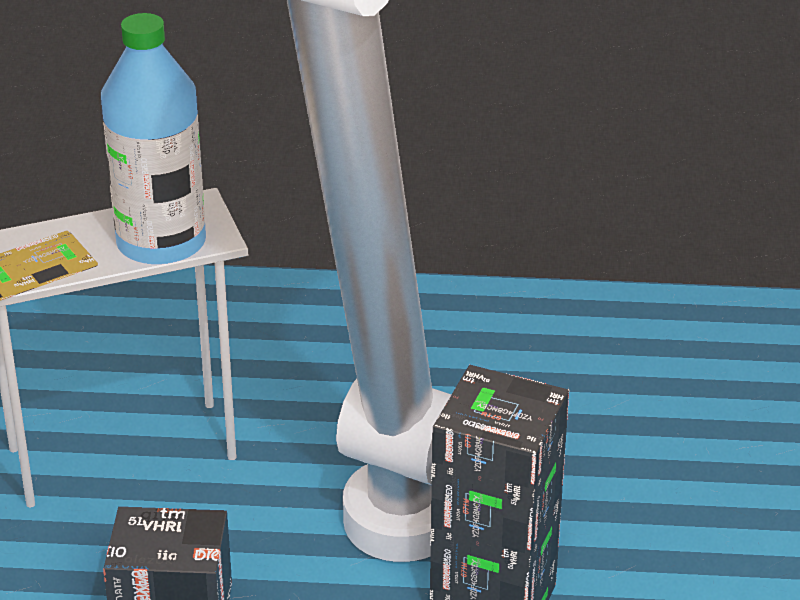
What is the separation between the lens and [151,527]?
148.0 cm

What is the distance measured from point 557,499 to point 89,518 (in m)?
0.39

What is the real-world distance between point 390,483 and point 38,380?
0.37m

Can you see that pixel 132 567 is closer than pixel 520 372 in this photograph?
Yes

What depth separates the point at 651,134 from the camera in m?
3.69

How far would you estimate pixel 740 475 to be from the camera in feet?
5.38

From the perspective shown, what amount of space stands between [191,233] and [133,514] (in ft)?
0.70

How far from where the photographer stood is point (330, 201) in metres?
1.32

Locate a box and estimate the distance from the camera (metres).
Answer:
(497,488), 1.400 metres

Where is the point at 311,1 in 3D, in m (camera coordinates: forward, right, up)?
(1.177, -0.052, 0.176)

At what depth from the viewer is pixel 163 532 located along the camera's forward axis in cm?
147.6

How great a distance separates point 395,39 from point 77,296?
220.9cm

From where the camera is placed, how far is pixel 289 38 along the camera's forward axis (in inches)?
156.05

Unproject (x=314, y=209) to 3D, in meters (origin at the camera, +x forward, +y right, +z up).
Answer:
(3.493, -0.149, 0.158)

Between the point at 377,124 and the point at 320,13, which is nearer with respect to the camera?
the point at 320,13

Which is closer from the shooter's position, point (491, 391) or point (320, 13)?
point (320, 13)

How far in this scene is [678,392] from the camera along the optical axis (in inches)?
67.88

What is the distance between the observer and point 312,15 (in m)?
1.19
